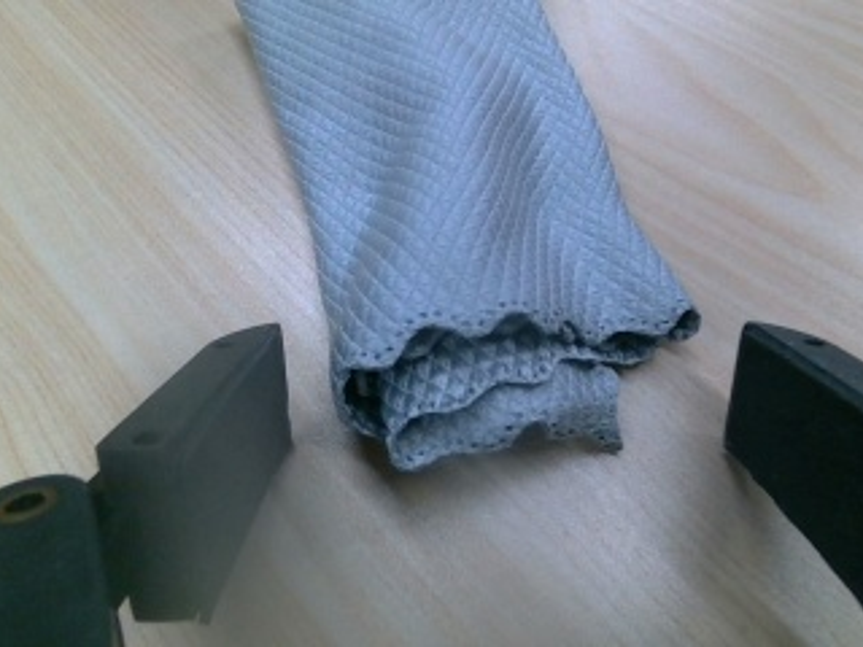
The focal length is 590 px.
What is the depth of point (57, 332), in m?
0.12
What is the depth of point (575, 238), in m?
0.12
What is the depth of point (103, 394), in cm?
11.1
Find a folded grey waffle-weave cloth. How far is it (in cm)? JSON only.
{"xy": [465, 203], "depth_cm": 10.0}
